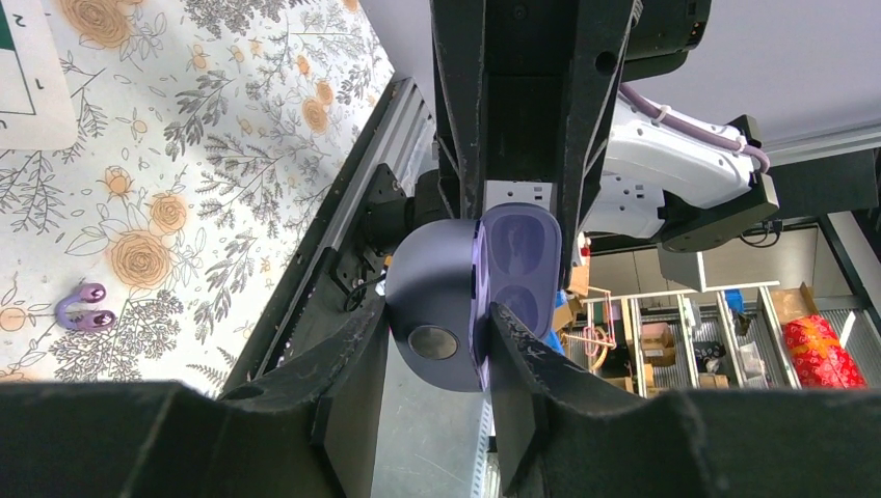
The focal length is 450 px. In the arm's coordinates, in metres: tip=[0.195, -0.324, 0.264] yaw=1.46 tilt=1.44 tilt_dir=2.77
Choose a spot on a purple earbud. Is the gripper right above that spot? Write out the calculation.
Purple earbud: pixel (86, 321)
Where the gripper would land: (53, 365)
Gap right in the image: about 0.003 m
Gap up in the image: about 0.025 m
Image right, in the arm's axes = (cos(yaw), sin(yaw)) = (cos(1.46), sin(1.46)) = (0.111, 0.994)
Image up, in the arm's axes = (-sin(yaw), cos(yaw)) = (-0.994, 0.111)
Move = gap right * image right + gap up * image up = 0.003 * (0.111, 0.994) + 0.025 * (-0.994, 0.111) = (-0.025, 0.006) m
Target = tip + move = (0.195, -0.324) + (-0.025, 0.006) = (0.170, -0.318) m
Distance to move = sqrt((-0.025)^2 + 0.006^2) = 0.026 m
Lined up (within 0.02 m)? 0.026 >= 0.02, so no
